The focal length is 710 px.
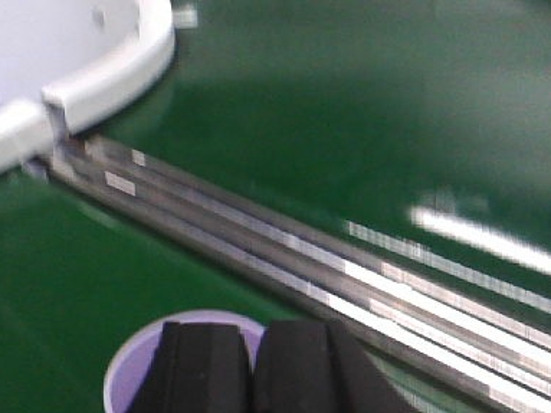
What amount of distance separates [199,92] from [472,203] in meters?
0.31

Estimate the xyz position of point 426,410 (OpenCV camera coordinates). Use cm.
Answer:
(8.4, 11.4, 40.6)

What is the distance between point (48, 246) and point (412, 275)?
0.882 ft

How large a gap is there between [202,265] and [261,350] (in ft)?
1.26

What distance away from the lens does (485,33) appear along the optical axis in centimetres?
81.4

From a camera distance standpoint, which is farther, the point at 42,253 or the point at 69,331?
the point at 42,253

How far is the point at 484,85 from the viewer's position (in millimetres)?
709

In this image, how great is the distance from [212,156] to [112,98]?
0.13m

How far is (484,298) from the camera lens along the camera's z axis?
472 mm

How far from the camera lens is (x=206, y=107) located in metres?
0.70

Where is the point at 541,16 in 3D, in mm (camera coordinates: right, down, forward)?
(311, -224, 843)

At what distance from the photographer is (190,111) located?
2.285 ft

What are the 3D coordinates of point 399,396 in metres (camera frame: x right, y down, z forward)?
(0.017, 0.025, 0.097)

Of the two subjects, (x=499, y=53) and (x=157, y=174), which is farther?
(x=499, y=53)

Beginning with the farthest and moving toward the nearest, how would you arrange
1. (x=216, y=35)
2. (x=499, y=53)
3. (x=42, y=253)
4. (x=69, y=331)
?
(x=216, y=35)
(x=499, y=53)
(x=42, y=253)
(x=69, y=331)

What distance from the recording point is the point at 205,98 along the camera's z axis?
71.8 centimetres

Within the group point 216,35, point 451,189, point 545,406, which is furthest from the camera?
point 216,35

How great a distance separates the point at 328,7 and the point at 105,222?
49.2cm

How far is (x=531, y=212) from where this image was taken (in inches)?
21.29

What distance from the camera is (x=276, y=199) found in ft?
1.87

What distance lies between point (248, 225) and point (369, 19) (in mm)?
432

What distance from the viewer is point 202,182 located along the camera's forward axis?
0.60 m
